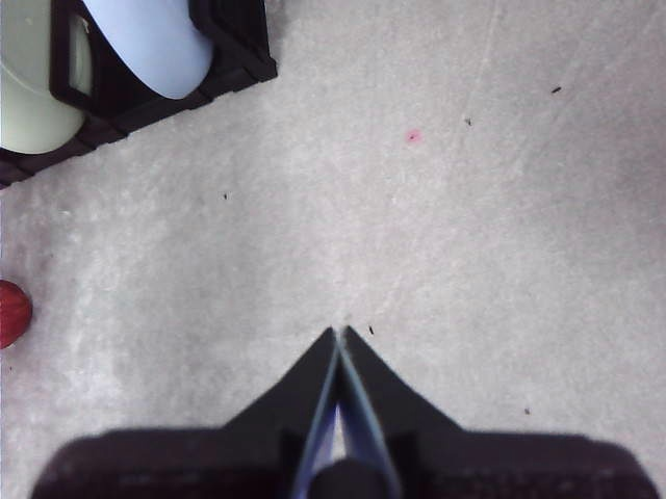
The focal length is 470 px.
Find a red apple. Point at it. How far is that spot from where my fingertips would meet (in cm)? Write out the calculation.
Where the fingertips would meet: at (340, 338), depth ≈ 13.4 cm
Red apple: at (15, 304), depth ≈ 44.9 cm
Forward = object depth - fingertip depth = 44.9 - 13.4 = 31.5 cm
Right of the fingertips ≈ -31.1 cm
Down from the fingertips ≈ 2.8 cm
Distance = √(forward² + right² + down²) = √(31.5² + (-31.1)² + 2.8²) = 44.4 cm
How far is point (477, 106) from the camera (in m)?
0.300
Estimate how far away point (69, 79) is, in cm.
38.9
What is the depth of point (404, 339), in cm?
30.1
